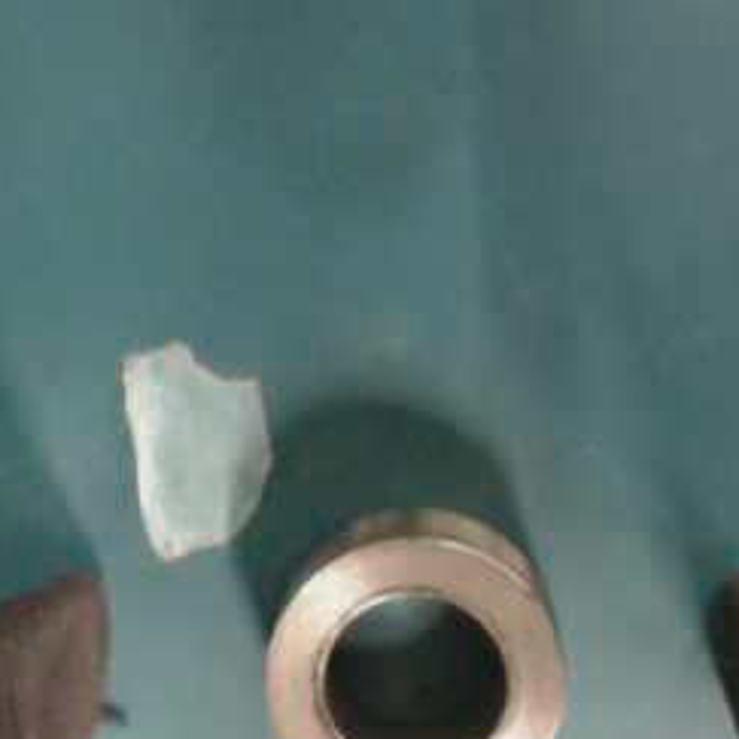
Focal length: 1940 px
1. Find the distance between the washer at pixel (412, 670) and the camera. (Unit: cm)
about 17.0 centimeters
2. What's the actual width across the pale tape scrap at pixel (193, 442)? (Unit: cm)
about 1.2 centimeters
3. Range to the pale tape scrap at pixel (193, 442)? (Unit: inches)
about 6.6 inches
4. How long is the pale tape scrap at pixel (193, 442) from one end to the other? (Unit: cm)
about 1.8 centimeters
